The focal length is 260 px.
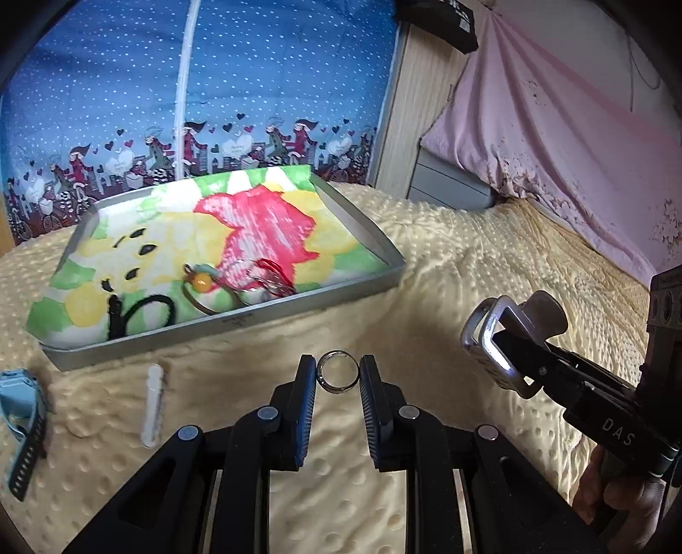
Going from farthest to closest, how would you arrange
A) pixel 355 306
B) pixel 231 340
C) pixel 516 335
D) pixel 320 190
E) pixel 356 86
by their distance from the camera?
pixel 356 86 → pixel 320 190 → pixel 355 306 → pixel 231 340 → pixel 516 335

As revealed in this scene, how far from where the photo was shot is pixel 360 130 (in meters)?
0.83

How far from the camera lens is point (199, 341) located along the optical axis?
0.17 metres

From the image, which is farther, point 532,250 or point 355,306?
point 532,250

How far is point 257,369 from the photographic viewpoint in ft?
0.57

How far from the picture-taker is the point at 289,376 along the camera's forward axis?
17.6cm

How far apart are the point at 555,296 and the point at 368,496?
1.381ft

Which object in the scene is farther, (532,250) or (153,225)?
(532,250)

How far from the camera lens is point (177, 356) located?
161 millimetres

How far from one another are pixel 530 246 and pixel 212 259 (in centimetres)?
63.0

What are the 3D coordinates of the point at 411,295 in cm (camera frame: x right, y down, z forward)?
(7.4, -0.1, 25.2)

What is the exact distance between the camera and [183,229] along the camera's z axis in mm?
268

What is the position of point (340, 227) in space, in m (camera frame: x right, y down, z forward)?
(0.004, -0.089, 0.327)

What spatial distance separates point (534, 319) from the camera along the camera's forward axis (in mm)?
136

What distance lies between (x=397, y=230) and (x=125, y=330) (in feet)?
1.12

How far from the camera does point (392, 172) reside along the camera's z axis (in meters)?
1.13

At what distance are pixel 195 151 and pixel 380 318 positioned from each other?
29.20 inches

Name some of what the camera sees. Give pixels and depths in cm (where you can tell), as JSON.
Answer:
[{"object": "ring", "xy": [338, 376]}, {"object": "tray", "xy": [358, 294], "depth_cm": 23.4}]
